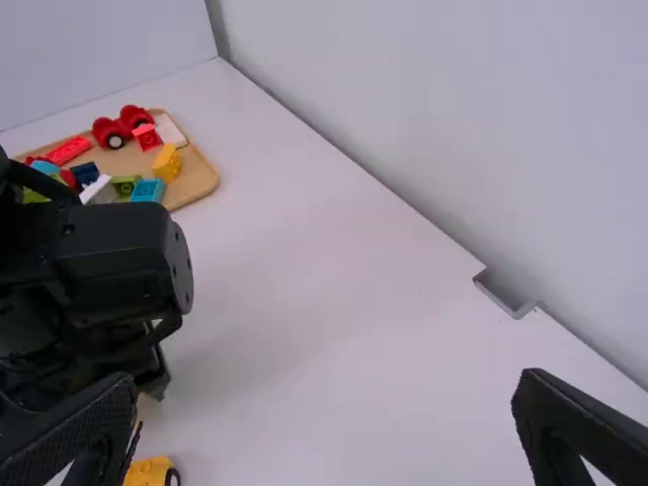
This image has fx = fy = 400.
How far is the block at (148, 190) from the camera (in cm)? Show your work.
Physical size: about 4.0 cm
Endpoints: (134, 190), (164, 190)
Size in pixels = 164 - 134 = 30 px
Distance = focal length * physical size / size in pixels = 400 * 4.0 / 30 = 53.3 cm
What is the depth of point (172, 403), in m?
0.374
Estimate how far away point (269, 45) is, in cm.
69.9
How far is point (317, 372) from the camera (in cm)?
38.7
